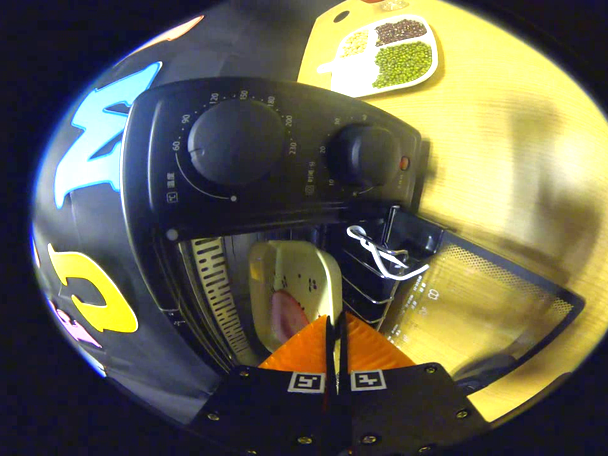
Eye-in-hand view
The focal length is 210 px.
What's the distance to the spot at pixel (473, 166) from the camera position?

Around 9.6 cm.

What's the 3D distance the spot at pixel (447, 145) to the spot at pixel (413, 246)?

Around 9.2 cm.

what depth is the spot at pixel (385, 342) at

Around 8.9 cm.

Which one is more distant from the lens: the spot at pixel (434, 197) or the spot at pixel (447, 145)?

The spot at pixel (434, 197).

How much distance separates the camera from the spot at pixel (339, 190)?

Around 10.1 cm.

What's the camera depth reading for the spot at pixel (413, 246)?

Around 11.1 cm.

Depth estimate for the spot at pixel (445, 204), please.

Around 12.3 cm.

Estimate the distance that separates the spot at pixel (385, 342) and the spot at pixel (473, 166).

Around 14.2 cm.

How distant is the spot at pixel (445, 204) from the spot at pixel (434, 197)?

Around 1.2 cm.

